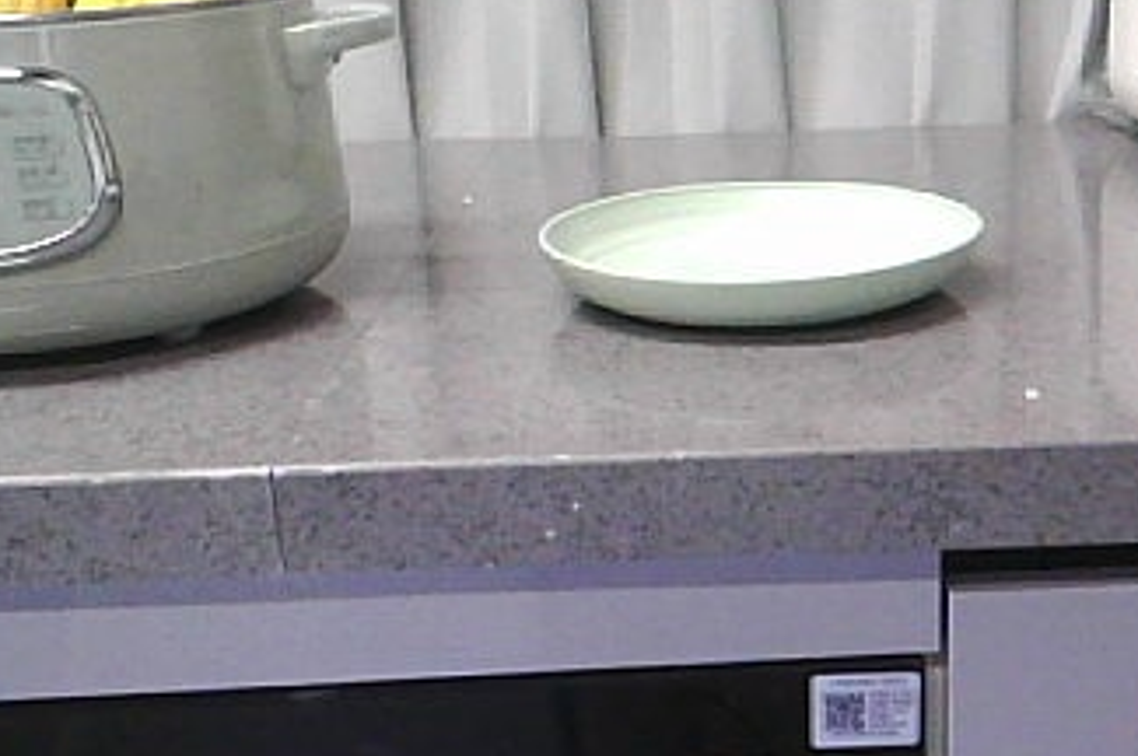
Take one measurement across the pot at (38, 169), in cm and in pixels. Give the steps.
Actual size ≈ 12.3 cm
Edge pixels: (33, 18), (46, 347)
Size in the image = √((46 − 33)² + (347 − 18)²) = 329 px
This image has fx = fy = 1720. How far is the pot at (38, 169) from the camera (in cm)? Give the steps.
Distance from the camera = focal length × actual size / size in the image = 1720 × 12.3 / 329 = 64.3 cm
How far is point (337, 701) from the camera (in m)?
0.618
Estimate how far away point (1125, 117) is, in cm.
114.5
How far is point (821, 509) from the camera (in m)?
0.589
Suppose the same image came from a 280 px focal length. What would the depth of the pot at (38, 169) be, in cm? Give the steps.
Distance from the camera = focal length × actual size / size in the image = 280 × 12.3 / 329 = 10.5 cm
